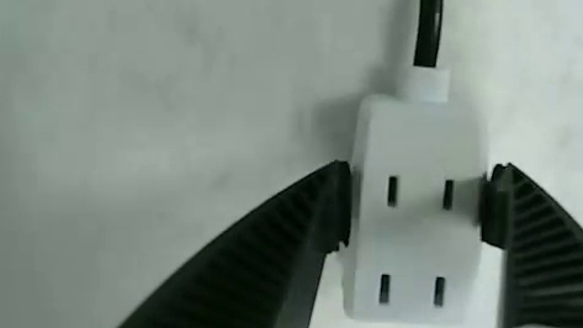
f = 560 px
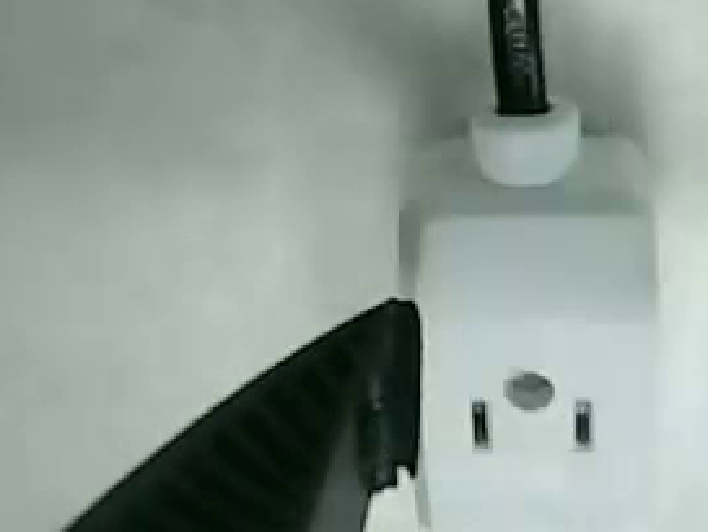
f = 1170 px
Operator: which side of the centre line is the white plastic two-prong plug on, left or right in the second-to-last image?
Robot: right
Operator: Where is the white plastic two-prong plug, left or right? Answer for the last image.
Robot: right
